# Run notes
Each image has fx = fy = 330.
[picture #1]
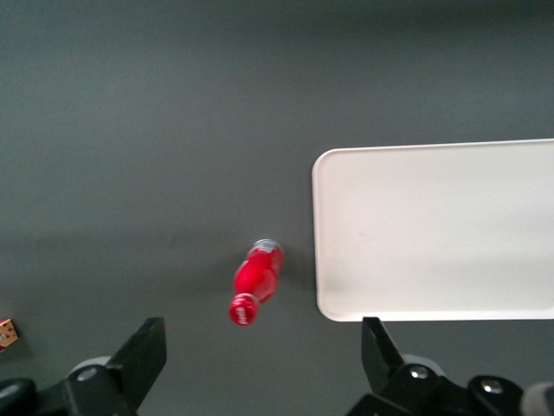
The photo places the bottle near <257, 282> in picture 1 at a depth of 39.6 cm.
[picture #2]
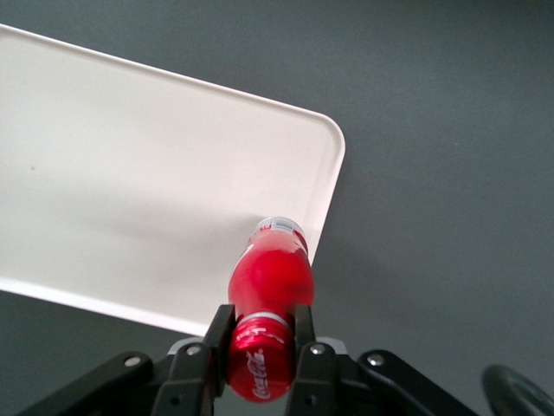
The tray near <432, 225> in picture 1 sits 49.6 cm from the camera.
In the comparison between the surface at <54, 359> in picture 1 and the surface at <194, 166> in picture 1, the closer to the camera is the surface at <194, 166> in picture 1.
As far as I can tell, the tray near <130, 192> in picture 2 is 35.2 cm from the camera.
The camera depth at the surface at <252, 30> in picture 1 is 46.7 cm.
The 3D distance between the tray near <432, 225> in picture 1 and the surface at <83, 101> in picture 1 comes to 56.1 cm.
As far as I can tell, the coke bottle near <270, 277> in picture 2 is 18.1 cm from the camera.
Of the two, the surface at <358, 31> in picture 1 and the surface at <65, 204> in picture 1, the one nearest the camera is the surface at <358, 31> in picture 1.
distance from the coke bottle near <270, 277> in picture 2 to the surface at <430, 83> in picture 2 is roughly 28.4 cm
